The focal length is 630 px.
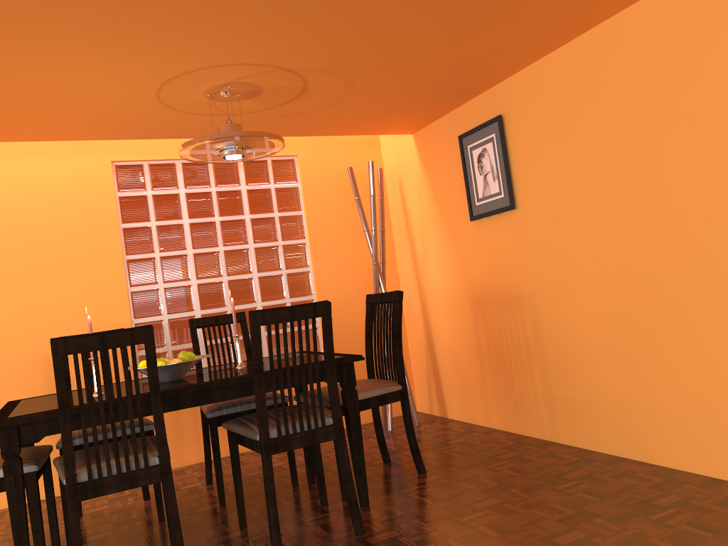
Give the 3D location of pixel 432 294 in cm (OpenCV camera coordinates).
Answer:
(41, 13, 378)

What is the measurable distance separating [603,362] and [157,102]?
2148 mm

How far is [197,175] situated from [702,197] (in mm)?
2630

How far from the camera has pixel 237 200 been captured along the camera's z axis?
3.75m

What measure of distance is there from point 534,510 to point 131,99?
2.18 meters

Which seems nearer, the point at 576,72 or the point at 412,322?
the point at 576,72

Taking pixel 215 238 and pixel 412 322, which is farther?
pixel 412 322

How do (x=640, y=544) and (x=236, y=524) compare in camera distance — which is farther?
(x=236, y=524)

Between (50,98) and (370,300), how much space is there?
157 cm

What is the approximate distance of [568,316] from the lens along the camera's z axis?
2766mm

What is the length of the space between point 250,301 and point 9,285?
1250mm

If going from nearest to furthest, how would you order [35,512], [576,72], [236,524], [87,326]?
[35,512], [236,524], [576,72], [87,326]

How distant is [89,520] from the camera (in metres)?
2.72

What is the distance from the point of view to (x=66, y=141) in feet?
11.1

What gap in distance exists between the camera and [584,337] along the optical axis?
8.85 ft

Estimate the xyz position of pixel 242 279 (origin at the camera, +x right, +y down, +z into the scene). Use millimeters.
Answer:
(-718, 40, 3714)

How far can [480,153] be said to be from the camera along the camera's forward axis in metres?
3.18

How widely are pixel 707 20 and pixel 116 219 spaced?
2882mm

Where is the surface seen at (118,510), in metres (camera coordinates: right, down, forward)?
(-1.10, 1.06, 2.81)

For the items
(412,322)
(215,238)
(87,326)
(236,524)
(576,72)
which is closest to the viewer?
(236,524)

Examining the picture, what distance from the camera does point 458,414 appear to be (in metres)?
3.67

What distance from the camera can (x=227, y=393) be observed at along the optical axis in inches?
87.6

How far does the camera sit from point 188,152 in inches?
101
